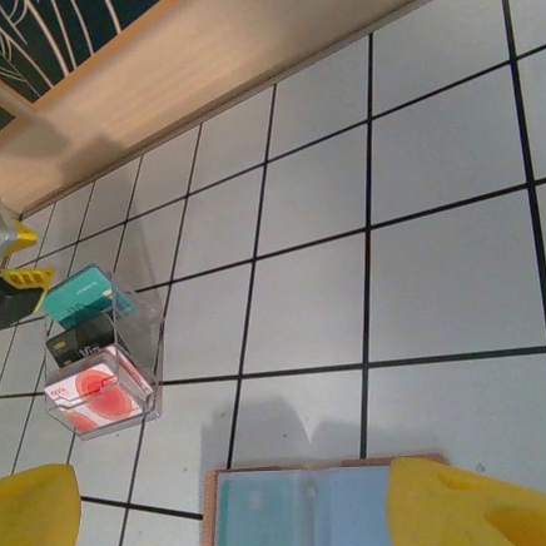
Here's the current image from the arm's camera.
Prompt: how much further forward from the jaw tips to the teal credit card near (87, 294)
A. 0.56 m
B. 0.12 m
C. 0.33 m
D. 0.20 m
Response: C. 0.33 m

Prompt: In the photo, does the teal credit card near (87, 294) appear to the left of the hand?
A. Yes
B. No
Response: A. Yes

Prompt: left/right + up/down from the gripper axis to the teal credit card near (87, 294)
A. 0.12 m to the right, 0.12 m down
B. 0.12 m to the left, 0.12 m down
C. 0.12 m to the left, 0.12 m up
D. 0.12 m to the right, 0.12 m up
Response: B. 0.12 m to the left, 0.12 m down

